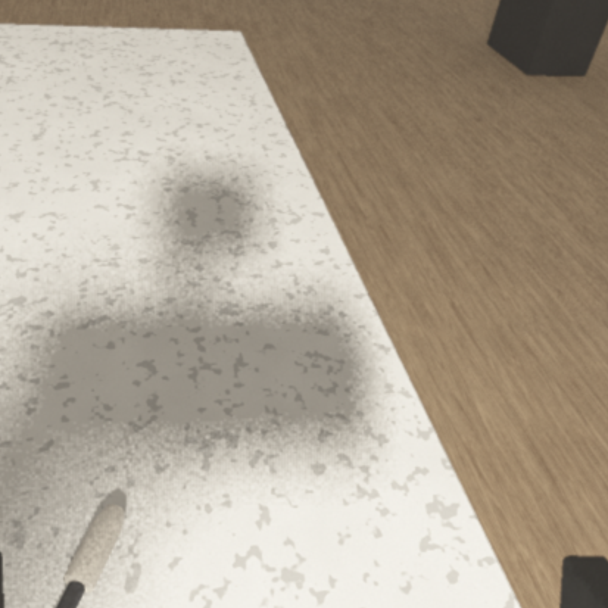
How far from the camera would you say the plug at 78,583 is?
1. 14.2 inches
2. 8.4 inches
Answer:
2. 8.4 inches
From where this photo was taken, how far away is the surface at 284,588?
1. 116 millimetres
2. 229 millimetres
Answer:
2. 229 millimetres
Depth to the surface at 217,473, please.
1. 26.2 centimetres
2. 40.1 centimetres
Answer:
1. 26.2 centimetres
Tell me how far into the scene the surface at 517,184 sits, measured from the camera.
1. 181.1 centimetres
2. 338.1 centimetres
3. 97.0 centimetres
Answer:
1. 181.1 centimetres
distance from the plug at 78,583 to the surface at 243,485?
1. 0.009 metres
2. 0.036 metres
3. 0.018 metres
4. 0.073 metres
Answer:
4. 0.073 metres
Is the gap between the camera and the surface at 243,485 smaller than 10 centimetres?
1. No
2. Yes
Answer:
1. No
